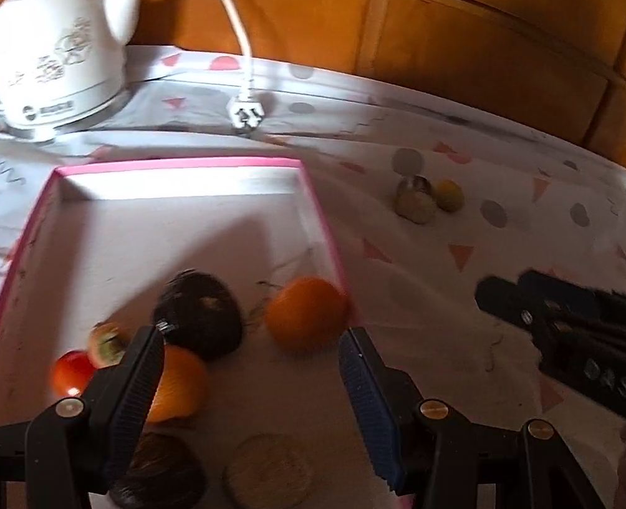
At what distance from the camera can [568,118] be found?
1.505 feet

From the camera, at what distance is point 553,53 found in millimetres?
395

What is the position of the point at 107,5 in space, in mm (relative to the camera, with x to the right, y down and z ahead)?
(-189, -241, 271)

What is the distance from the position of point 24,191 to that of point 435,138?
1.373ft

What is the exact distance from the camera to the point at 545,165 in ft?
1.394

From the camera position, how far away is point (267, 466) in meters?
0.135

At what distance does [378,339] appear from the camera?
22.2cm

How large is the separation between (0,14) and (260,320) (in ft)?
1.214

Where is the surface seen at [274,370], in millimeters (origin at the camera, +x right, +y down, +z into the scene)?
(-19, 61, 192)

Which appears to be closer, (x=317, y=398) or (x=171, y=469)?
(x=171, y=469)

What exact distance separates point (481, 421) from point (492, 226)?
0.636ft

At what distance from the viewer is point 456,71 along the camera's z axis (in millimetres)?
432

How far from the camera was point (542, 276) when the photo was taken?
199 millimetres

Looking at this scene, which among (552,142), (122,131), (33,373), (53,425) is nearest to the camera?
(53,425)

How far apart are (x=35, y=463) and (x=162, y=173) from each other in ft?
0.764

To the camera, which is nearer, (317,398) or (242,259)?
(317,398)

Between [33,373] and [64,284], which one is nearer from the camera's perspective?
[33,373]

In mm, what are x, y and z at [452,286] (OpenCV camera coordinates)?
(104, 24, 268)

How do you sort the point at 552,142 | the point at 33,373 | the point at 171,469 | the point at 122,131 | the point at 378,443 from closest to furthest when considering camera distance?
the point at 378,443 → the point at 171,469 → the point at 33,373 → the point at 122,131 → the point at 552,142

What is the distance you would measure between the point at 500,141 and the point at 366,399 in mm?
441

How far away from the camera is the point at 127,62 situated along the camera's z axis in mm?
386

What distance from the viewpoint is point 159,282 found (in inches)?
8.41

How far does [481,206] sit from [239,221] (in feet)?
0.767
